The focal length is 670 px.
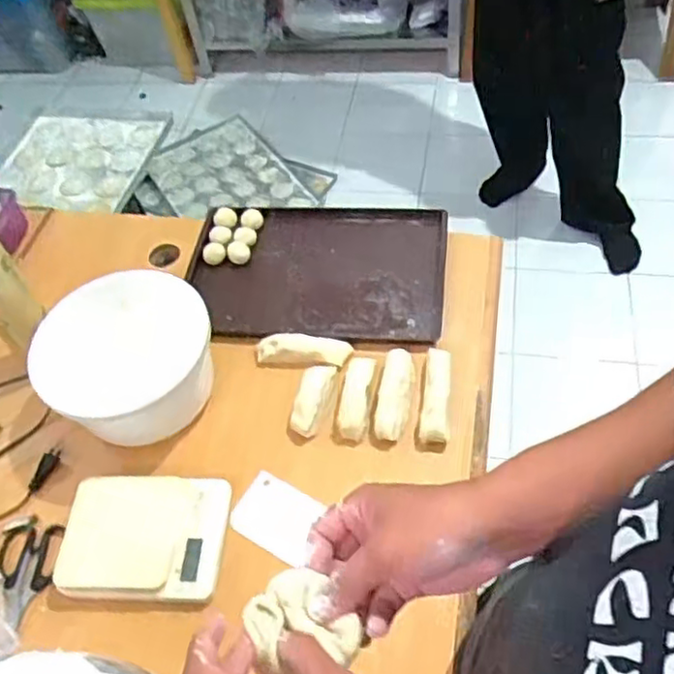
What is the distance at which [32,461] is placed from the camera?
867 mm

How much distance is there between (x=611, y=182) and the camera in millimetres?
1935

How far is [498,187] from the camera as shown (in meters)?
2.04

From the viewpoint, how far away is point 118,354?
0.80 meters

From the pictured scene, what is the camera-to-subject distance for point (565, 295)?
1.86 m

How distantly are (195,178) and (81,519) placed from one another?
5.589 feet

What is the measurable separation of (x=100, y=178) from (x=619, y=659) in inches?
63.88

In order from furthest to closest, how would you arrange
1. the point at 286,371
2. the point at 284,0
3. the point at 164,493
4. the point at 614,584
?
1. the point at 284,0
2. the point at 286,371
3. the point at 164,493
4. the point at 614,584

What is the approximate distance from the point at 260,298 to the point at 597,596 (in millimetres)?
713

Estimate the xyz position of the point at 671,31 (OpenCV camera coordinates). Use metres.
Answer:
(1.229, -1.122, 2.470)

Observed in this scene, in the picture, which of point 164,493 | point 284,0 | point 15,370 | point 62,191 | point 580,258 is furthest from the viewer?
point 284,0

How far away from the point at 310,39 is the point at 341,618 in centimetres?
235.7

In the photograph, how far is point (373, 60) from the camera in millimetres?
2456

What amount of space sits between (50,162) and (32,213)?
0.64 metres

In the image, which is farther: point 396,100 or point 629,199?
point 396,100

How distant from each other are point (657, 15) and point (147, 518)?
2622 mm

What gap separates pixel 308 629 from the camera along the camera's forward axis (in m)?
0.41

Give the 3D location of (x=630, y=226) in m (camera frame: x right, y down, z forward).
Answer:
(0.838, -0.316, 1.918)

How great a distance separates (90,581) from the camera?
71.9 cm

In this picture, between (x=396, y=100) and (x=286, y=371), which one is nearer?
(x=286, y=371)

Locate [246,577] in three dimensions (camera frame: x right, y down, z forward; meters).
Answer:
(-0.099, 0.262, 0.733)

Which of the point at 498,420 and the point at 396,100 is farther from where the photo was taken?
the point at 396,100

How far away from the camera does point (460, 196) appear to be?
2.03 metres
